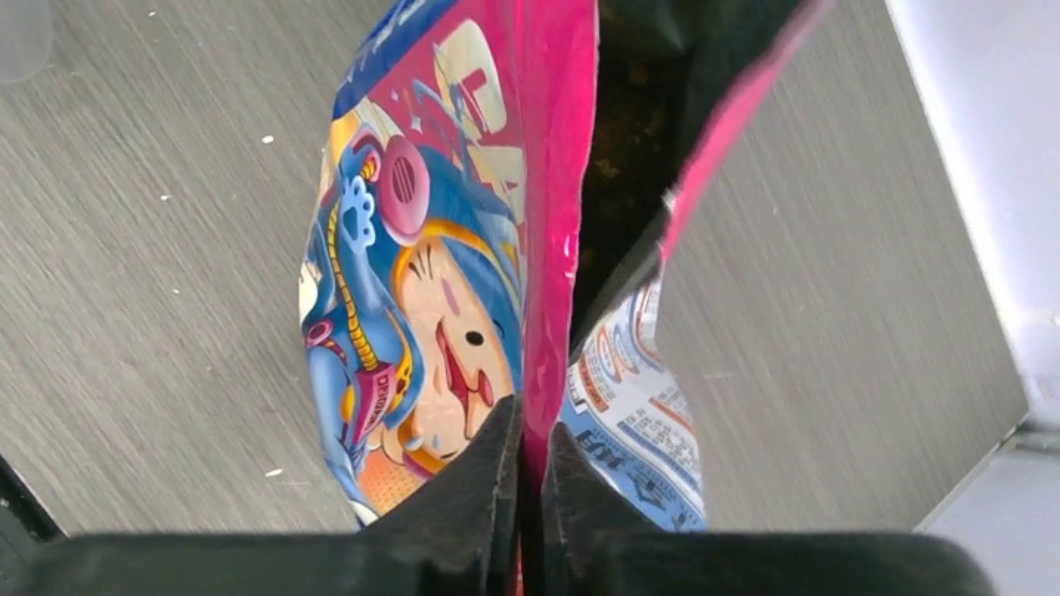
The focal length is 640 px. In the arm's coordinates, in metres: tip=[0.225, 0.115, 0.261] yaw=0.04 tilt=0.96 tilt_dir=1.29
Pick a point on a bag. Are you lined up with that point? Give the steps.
Bag: at (420, 295)
Where the gripper would land if lowered straight down: (473, 414)
Offset right in the picture ≈ -0.013 m
Offset up in the picture ≈ 0.036 m
Picture right, in the arm's axes = (cos(yaw), sin(yaw)) = (cos(0.04), sin(0.04)) = (0.999, 0.040)
Picture up, in the arm's axes = (-sin(yaw), cos(yaw)) = (-0.040, 0.999)
Move = offset right · picture right + offset up · picture up = -0.013 · (0.999, 0.040) + 0.036 · (-0.040, 0.999) = (-0.014, 0.035) m
Goal = tip + move = (0.225, 0.115) + (-0.014, 0.035) = (0.211, 0.150) m
Distance to move = √((-0.014)² + 0.035²) = 0.038 m
Lined up (within 0.02 m)? 0.038 ≥ 0.02, so no
